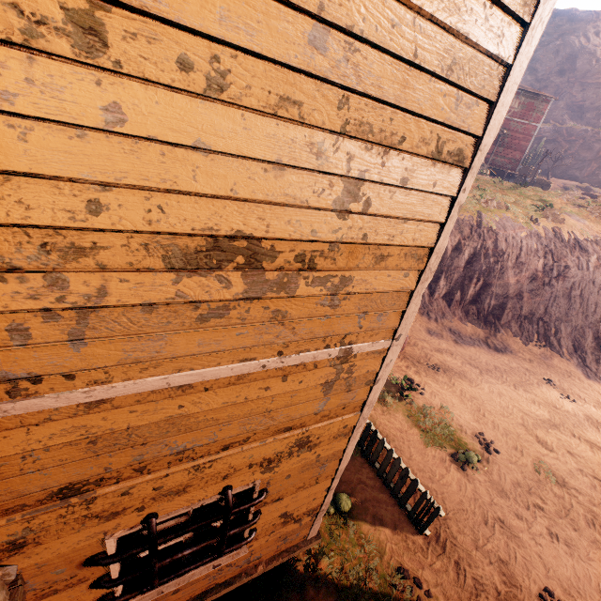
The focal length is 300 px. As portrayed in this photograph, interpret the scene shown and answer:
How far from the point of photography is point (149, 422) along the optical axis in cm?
215

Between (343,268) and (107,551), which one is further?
(107,551)

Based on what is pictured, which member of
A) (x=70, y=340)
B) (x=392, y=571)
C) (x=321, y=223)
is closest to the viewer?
(x=70, y=340)

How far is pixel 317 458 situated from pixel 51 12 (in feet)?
13.4

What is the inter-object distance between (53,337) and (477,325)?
1728cm

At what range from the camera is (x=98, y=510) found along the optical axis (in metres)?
2.39

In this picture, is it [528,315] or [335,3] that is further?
[528,315]

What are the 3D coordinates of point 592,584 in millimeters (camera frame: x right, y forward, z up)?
(5936, 6117, -5783)

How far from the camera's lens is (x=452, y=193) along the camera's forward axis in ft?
7.80

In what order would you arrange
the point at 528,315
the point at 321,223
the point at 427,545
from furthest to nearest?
the point at 528,315, the point at 427,545, the point at 321,223

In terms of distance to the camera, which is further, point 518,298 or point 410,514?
point 518,298

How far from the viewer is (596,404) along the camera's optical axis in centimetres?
1190

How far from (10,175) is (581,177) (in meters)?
51.8

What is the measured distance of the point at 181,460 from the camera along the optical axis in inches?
100

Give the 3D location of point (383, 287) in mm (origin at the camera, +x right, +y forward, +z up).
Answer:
(715, 2584, 109)

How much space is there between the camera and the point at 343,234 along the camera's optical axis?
210 centimetres

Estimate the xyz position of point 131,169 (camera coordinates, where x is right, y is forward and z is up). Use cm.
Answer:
(-76, 136, 59)

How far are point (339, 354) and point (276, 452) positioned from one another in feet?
4.34

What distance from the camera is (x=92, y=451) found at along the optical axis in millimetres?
2059

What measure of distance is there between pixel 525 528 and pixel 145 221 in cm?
975

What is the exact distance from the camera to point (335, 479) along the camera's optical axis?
4.18 m

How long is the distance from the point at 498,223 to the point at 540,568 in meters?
15.7

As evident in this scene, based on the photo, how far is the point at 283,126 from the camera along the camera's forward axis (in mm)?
1571
